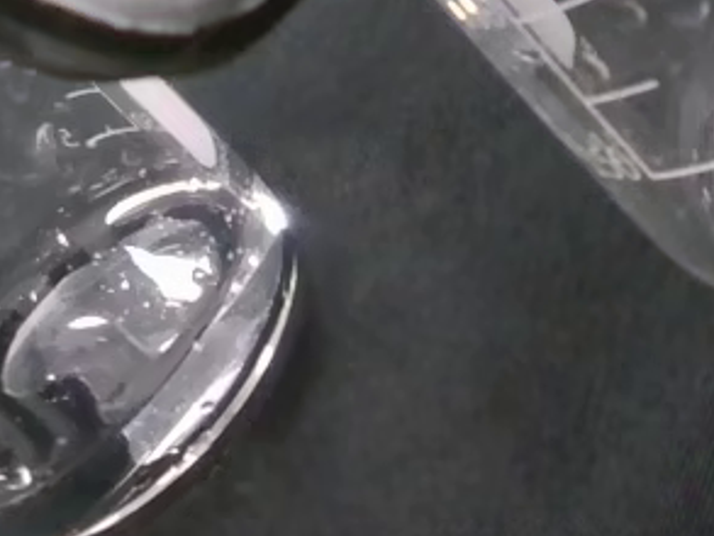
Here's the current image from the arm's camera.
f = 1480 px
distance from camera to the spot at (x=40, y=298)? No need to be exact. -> 19 centimeters
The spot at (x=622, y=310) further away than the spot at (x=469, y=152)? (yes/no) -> no
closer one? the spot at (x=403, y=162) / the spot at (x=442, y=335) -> the spot at (x=442, y=335)
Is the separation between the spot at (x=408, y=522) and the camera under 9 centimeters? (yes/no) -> no
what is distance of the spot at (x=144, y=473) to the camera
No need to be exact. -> 19 centimeters
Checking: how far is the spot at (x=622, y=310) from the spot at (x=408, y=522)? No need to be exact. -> 3 centimeters
